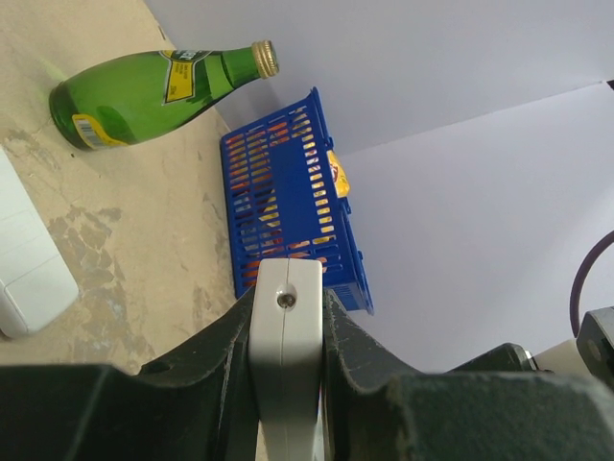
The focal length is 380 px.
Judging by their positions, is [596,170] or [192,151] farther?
[596,170]

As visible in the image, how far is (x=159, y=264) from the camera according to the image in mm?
406

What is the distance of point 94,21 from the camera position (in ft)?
1.303

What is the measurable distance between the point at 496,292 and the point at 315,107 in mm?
530

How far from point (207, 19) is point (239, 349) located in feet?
2.072

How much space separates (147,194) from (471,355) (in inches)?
26.40

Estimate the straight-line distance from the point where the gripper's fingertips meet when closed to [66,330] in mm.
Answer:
209

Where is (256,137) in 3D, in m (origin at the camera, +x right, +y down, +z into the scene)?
(-0.106, -0.179, 0.698)

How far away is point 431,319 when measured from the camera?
79.2 cm

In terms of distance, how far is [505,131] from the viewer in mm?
915

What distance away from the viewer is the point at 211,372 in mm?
68

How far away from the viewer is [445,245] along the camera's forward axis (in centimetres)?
84.2

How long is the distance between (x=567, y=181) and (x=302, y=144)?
616 mm

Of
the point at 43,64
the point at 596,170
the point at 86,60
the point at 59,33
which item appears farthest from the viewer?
the point at 596,170

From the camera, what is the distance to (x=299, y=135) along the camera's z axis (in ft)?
2.186

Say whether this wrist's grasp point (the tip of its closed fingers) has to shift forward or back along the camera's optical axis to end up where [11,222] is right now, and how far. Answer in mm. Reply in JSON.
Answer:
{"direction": "forward", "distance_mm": 74}

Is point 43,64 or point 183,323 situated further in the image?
point 183,323

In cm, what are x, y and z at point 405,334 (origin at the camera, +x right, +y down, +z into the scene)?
(19.6, 21.5, 79.3)

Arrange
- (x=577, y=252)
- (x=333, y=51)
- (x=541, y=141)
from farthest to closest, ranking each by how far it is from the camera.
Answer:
(x=541, y=141)
(x=577, y=252)
(x=333, y=51)

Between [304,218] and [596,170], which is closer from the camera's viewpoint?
[304,218]

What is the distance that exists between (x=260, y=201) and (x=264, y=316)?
1.821 feet

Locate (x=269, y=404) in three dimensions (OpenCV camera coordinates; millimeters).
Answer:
(-14, 52, 114)

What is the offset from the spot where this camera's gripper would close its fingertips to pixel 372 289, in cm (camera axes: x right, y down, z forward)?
(14.2, 10.1, 69.4)

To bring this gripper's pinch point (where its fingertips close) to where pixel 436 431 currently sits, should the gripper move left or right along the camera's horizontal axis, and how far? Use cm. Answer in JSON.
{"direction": "right", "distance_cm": 1.8}

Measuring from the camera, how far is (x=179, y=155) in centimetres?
52.9

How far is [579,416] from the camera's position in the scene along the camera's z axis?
0.031m

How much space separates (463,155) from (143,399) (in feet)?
3.222
